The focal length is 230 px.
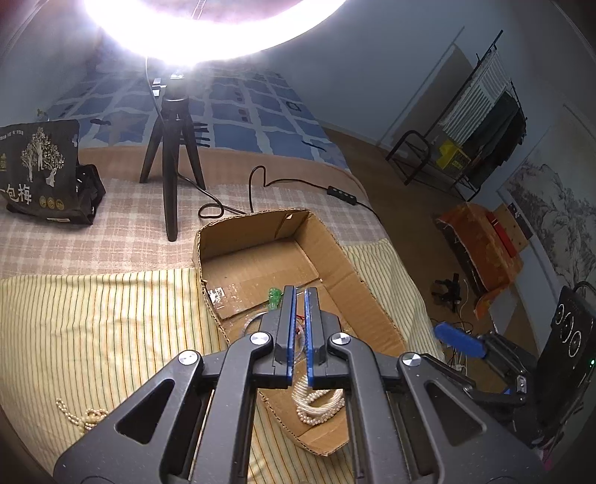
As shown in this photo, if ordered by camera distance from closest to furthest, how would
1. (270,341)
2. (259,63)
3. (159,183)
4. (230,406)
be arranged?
(230,406)
(270,341)
(159,183)
(259,63)

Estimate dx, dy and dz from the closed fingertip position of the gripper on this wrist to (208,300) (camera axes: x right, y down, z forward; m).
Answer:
(-0.082, 0.025, 0.062)

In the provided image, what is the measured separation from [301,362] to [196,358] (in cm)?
20.4

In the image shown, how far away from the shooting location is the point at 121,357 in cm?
15.6

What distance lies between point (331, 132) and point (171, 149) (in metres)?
1.67

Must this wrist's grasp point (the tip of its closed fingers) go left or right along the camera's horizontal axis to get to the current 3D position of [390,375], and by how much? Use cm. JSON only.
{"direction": "right", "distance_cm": 3.1}

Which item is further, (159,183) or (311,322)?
(159,183)

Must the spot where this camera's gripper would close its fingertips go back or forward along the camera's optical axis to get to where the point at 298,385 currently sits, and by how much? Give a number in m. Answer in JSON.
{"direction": "forward", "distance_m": 0.081}

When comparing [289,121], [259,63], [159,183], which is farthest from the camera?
[259,63]

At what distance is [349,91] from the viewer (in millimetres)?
1455

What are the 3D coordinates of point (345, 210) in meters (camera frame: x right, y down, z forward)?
(0.094, -0.051, 0.463)

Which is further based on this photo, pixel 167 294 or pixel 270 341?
pixel 167 294

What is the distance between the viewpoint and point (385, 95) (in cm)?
151.8

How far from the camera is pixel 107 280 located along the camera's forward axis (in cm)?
19.2

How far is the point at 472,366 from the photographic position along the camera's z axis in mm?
794

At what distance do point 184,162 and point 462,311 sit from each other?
1.43 m

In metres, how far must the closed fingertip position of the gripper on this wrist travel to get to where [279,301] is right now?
0.15

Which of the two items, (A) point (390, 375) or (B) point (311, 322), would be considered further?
(B) point (311, 322)

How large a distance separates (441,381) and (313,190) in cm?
43.8

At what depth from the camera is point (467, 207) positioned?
49.65 inches

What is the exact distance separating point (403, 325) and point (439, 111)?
2262 millimetres

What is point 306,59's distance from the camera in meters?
1.18

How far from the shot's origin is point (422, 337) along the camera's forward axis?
338 mm

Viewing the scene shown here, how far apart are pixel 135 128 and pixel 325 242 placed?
18.84 inches

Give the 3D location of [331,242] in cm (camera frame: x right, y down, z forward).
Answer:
(4.3, 1.0, 30.3)

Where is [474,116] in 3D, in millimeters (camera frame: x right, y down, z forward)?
(1476, -999, 1314)

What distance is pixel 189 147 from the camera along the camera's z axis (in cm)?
27.0
